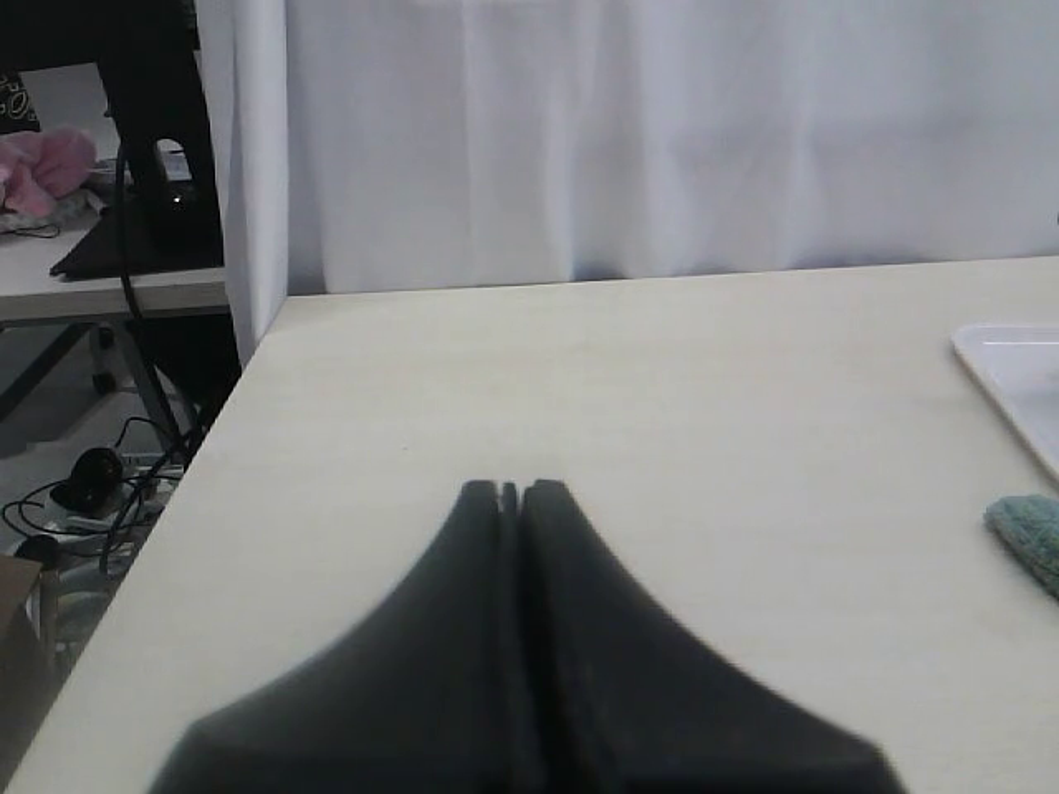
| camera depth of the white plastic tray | 537 mm |
